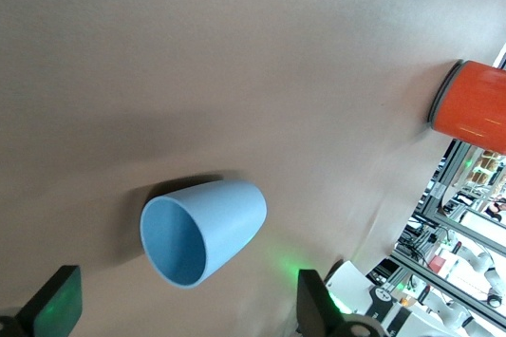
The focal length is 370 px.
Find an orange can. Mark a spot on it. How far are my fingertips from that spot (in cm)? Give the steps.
Where the fingertips would meet: pixel (189, 289), depth ≈ 16.4 cm
Orange can: pixel (472, 107), depth ≈ 81.5 cm
Forward = object depth − fingertip depth = 81.5 − 16.4 = 65.1 cm
Right of the fingertips ≈ 59.0 cm
Down from the fingertips ≈ -15.7 cm
Straight-line distance = √(forward² + right² + down²) = √(65.1² + 59.0² + (-15.7)²) = 89.2 cm
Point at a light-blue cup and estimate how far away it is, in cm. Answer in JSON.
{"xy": [211, 219], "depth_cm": 28.7}
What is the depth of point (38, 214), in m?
0.24
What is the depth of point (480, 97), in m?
0.80
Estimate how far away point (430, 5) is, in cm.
57.8
